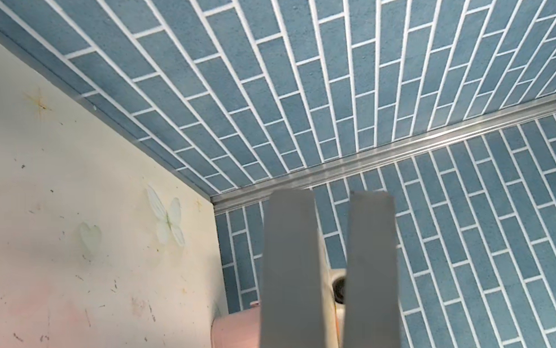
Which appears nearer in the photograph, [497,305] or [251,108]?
[251,108]

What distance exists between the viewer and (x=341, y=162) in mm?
842

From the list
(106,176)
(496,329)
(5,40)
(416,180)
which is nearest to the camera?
(5,40)

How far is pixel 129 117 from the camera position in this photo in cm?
58.2

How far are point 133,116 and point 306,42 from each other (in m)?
0.268

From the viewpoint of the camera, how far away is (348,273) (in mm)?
87

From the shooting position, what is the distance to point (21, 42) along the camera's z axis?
43.4 centimetres

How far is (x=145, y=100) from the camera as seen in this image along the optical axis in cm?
55.4

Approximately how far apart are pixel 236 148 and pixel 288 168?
0.162 metres

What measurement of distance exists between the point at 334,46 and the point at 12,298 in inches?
16.90

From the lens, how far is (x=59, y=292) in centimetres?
37.3

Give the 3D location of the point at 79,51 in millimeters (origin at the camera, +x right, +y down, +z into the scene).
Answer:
(-219, -128, 461)

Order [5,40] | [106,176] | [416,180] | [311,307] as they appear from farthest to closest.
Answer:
[416,180] → [106,176] → [5,40] → [311,307]

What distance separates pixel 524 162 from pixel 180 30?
0.720 m

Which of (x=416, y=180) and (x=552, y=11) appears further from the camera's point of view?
(x=416, y=180)

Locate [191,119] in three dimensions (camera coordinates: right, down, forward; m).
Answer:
(-0.129, -0.078, 0.613)

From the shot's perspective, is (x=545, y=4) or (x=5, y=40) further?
(x=545, y=4)

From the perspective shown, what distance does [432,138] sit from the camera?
31.80 inches

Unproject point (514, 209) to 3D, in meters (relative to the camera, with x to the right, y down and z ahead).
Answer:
(0.496, 0.071, 0.735)

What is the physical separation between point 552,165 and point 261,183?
634 millimetres

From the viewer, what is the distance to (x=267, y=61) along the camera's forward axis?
0.527 meters

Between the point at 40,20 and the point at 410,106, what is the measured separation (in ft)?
1.863

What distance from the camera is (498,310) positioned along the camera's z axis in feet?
2.261
